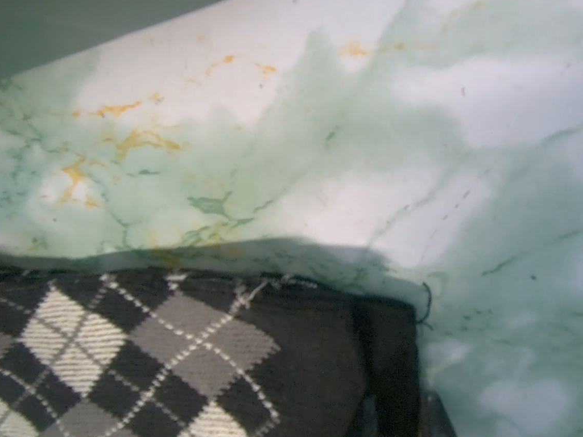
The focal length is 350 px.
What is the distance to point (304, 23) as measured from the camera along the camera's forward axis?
8.7cm

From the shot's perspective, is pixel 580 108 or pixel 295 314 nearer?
pixel 580 108

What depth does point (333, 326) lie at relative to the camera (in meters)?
0.092

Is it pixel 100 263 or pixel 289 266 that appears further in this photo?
pixel 100 263

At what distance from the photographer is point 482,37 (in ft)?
0.216

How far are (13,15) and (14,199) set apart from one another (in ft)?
0.279

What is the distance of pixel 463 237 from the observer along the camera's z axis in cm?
7.6

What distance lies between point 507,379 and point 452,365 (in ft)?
0.047

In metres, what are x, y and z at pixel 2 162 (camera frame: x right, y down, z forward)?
(-0.099, -0.019, 0.161)

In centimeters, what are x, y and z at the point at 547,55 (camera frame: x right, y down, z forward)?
(5.2, -3.2, 5.9)

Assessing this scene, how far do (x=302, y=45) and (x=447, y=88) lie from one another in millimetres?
38

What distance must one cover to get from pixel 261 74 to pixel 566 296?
0.092 metres

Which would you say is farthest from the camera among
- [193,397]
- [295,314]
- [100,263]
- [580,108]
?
[100,263]

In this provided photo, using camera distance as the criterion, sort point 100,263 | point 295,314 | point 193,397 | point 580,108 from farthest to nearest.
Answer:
point 100,263, point 193,397, point 295,314, point 580,108

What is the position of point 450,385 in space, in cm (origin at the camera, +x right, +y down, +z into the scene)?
(4.2, 4.2, 8.5)

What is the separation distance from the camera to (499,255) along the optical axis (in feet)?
0.236

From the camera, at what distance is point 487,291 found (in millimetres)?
75

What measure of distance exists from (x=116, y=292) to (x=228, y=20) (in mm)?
85

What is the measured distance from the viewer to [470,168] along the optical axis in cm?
7.2

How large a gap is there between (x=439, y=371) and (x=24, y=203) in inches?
6.20

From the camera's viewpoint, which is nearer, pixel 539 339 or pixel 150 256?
pixel 539 339

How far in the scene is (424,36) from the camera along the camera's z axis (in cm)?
7.2

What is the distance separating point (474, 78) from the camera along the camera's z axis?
0.223ft
